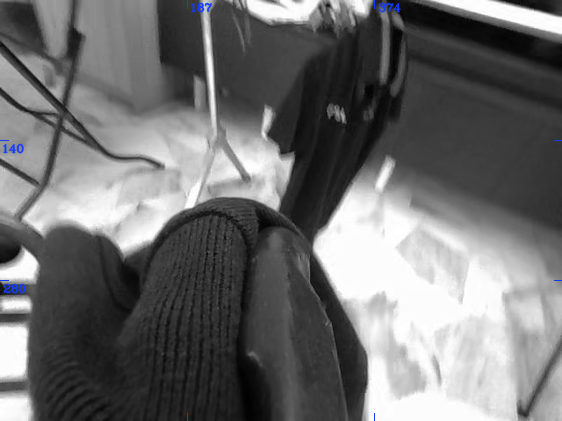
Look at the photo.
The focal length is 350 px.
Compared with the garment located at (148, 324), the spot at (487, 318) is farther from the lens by 1031 millimeters.
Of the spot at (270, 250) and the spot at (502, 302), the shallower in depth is the spot at (270, 250).
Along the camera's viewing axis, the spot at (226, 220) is 75 millimeters out.
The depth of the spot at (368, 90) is 708 millimeters.
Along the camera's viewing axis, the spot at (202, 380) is 60 millimeters out.
